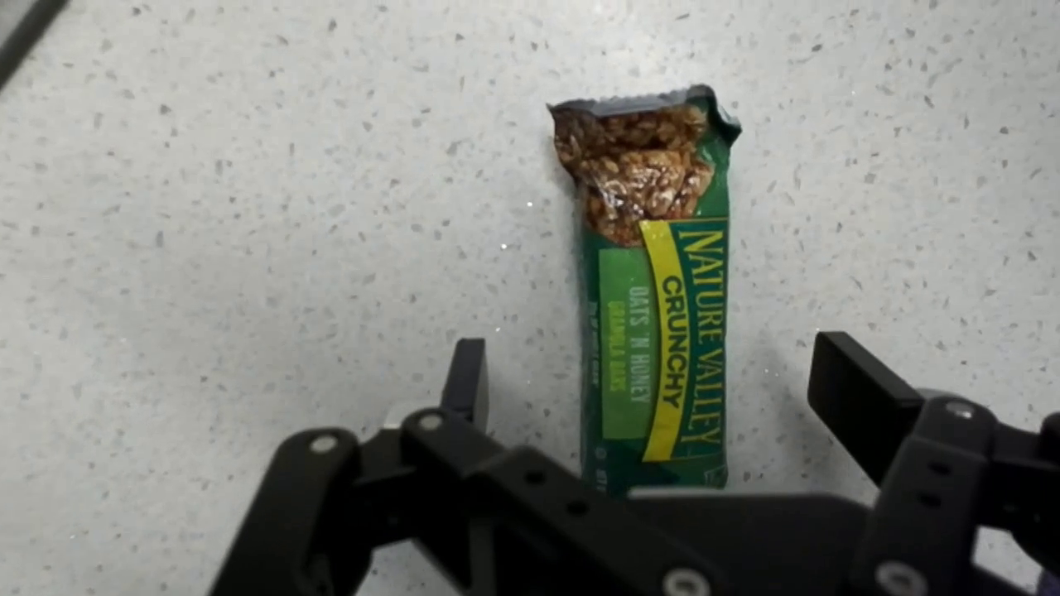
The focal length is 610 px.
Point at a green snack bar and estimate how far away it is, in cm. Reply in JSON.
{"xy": [642, 146], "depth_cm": 16.3}
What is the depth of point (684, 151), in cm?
16.2
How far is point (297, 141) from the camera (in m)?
0.17
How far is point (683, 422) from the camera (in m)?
0.17
